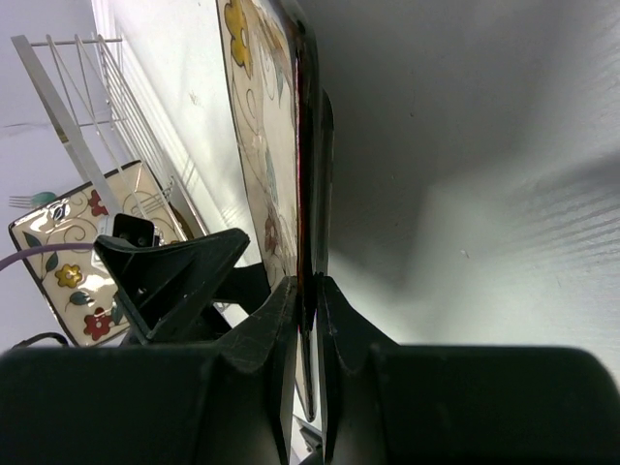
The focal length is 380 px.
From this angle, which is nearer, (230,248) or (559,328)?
(559,328)

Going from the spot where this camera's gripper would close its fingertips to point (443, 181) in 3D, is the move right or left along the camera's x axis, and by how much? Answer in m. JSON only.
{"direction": "right", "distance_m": 0.059}

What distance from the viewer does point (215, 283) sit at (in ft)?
0.745

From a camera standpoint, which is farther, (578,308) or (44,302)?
(44,302)

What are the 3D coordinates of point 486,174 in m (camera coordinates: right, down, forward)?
(0.070, -0.022, 0.146)

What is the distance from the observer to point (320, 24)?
18.3 cm

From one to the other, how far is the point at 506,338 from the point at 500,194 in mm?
74

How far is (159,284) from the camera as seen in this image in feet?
0.802

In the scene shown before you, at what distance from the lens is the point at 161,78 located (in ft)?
1.397

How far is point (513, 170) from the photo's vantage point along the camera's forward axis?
13.7 centimetres

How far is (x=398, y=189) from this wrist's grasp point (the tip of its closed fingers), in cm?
7.5

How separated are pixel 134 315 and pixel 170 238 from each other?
335 millimetres

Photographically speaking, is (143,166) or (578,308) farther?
(143,166)

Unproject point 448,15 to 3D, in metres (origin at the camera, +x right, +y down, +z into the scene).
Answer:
(0.049, -0.074, 0.131)

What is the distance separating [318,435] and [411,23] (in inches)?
23.87

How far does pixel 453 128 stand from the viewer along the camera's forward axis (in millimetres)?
149

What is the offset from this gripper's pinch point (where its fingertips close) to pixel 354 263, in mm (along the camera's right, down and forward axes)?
(32, 2, 112)

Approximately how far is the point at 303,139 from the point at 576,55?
81 millimetres

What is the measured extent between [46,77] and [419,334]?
456 mm

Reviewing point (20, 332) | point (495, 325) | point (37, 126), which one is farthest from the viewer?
point (37, 126)

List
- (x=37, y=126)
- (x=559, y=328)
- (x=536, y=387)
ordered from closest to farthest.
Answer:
(x=536, y=387), (x=559, y=328), (x=37, y=126)

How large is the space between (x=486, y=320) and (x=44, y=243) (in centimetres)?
57.4

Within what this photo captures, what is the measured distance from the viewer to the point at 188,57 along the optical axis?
0.335 meters

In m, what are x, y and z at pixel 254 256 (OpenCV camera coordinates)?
(-0.059, 0.028, 0.434)

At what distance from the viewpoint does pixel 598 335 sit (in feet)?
0.454

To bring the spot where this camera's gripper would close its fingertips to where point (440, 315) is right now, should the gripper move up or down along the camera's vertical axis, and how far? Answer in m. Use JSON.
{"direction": "down", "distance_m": 0.025}

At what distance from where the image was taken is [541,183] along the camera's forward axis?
13.1cm
